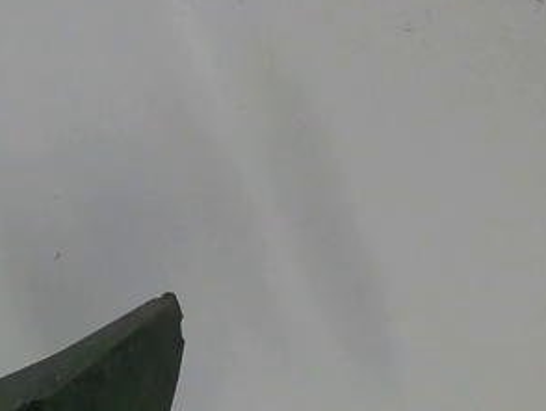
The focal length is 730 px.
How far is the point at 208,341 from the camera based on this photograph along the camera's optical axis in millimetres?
324

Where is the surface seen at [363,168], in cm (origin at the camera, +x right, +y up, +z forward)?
(4.2, 1.7, 33.5)

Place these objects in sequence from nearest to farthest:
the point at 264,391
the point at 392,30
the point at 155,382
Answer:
the point at 155,382
the point at 264,391
the point at 392,30

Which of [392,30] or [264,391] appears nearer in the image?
[264,391]

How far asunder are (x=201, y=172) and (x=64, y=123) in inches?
2.43

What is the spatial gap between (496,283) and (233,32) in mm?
169

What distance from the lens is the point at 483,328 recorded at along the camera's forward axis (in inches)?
12.94

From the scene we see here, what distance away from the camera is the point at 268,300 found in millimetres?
327

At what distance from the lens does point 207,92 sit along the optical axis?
1.104 feet

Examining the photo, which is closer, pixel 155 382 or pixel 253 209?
pixel 155 382

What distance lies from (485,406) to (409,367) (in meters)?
0.041

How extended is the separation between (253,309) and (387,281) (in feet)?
0.202

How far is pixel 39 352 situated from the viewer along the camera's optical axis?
1.053ft

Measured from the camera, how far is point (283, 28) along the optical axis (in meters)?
0.341

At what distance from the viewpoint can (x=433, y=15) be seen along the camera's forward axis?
345mm

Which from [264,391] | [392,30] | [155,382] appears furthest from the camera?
[392,30]

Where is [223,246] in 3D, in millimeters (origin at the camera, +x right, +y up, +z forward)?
(-21, -18, 329)

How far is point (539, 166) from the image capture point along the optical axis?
13.34 inches

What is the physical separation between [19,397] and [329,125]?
25.3cm

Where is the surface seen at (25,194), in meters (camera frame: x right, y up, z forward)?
(-0.104, 0.005, 0.328)

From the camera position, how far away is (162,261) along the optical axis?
327 mm
